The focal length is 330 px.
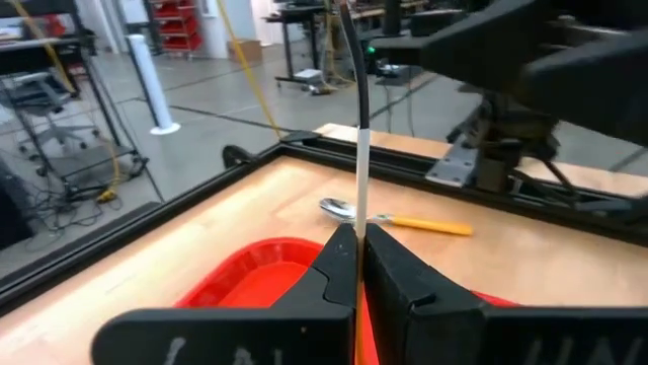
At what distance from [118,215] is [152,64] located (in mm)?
1933

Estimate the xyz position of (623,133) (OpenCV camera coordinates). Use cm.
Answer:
(8.7, -1.5, 9.5)

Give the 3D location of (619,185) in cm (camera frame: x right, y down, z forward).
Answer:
(40.8, -0.1, 45.3)

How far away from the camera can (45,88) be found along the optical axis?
2.75 m

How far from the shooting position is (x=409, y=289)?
64 mm

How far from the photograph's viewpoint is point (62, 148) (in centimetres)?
317.3

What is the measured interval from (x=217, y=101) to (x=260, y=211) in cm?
432.7

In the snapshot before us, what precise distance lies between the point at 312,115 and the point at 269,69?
2.25m

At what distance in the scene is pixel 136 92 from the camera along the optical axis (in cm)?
432.5

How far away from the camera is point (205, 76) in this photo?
555.1 cm

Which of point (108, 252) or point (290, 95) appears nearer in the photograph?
point (108, 252)

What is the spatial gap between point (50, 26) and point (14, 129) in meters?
1.42

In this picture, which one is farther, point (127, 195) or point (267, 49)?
point (267, 49)

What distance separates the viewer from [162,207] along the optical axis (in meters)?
0.47

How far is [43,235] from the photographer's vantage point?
2.07m

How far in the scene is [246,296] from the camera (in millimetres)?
337

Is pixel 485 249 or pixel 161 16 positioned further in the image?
pixel 161 16
